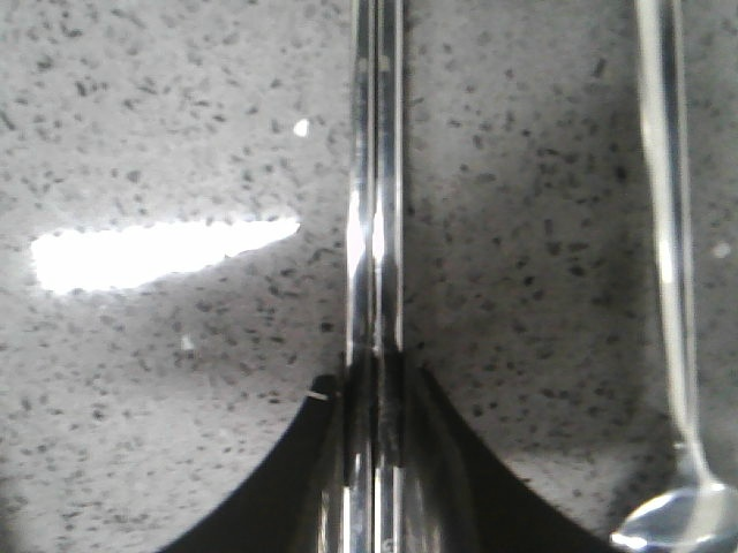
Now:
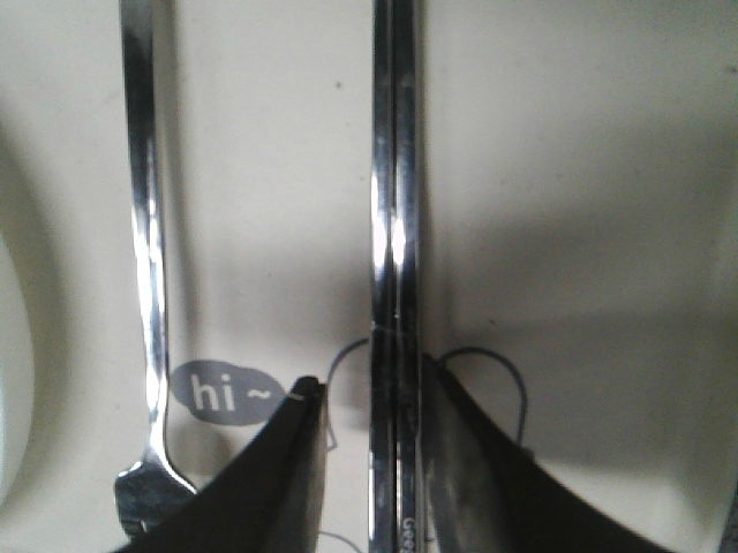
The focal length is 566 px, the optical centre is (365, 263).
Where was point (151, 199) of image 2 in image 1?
out of view
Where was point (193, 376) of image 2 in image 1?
out of view
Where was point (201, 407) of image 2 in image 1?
out of view
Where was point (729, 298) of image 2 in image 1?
out of view
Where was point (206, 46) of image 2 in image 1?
out of view
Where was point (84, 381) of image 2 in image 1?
out of view
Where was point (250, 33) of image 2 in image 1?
out of view
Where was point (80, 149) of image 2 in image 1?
out of view
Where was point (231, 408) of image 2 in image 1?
out of view
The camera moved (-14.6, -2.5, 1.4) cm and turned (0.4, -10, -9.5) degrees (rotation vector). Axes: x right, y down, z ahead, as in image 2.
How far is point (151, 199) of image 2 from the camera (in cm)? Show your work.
Match in image 1: out of view, so can't triangulate
Estimated depth ≈ 13.6 cm
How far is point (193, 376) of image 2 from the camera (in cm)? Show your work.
Match in image 1: out of view, so can't triangulate
Estimated depth ≈ 14.7 cm
